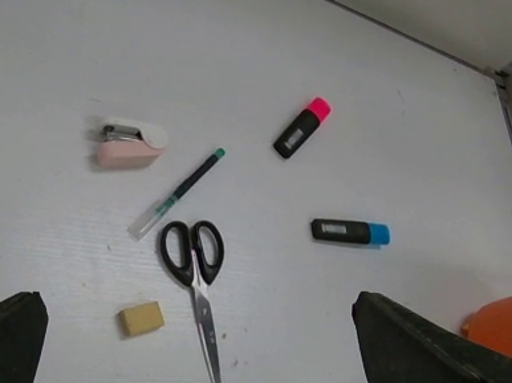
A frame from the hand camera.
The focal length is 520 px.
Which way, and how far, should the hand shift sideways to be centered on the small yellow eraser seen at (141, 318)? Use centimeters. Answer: Left by 5.9 cm.
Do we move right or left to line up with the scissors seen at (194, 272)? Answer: Left.
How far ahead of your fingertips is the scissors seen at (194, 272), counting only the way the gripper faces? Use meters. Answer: 0.200 m.
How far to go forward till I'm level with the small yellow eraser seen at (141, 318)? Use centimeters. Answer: 14.3 cm.
